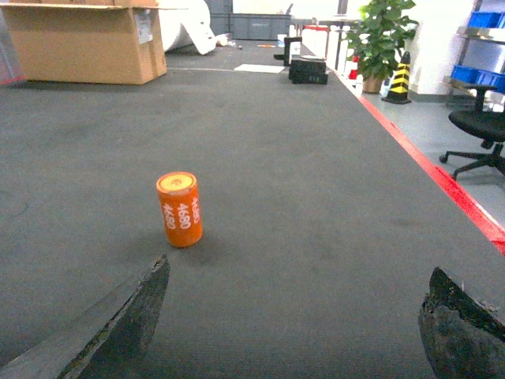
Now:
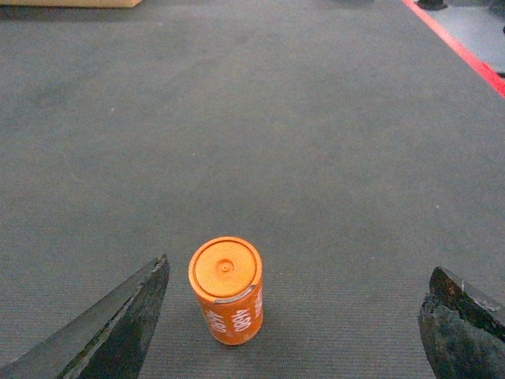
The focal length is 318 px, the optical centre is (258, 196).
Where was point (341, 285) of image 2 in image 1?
[254, 222]
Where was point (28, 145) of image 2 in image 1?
[58, 156]
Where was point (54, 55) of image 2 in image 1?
[79, 110]
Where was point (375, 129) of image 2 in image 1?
[302, 154]
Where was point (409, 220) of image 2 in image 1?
[308, 196]
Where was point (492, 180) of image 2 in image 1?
[371, 180]
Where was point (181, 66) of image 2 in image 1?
[172, 118]
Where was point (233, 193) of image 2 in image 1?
hidden
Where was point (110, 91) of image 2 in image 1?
[118, 130]
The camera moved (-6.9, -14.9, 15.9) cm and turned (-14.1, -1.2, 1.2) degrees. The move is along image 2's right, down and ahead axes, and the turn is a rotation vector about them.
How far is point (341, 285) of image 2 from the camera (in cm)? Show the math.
In image 1: (254, 222)
Lens distortion: small
With the camera's turn undone = (254, 222) rotated by (14.1, 1.2, -1.2) degrees = (260, 143)
Disparity in y = 143 - 285 = -142 px
Pixels from centre = 143 - 196 = -53 px
Depth = (focal length * move down - pixels from centre * move ahead) / disparity = (318 * (-14.9) - (-53) * 15.9) / (-142) = (-4738.2 - (-842.7)) / (-142) = -3895.5 / (-142) = 27.4 cm
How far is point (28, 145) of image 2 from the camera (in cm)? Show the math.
In image 1: (58, 156)
Lens distortion: small
With the camera's turn undone = (58, 156) rotated by (14.1, 1.2, -1.2) degrees = (53, 78)
Disparity in y = 78 - 145 = -67 px
Pixels from centre = 78 - 196 = -118 px
Depth = (focal length * move down - pixels from centre * move ahead) / disparity = (318 * (-14.9) - (-118) * 15.9) / (-67) = (-4738.2 - (-1876.2)) / (-67) = -2862 / (-67) = 42.7 cm
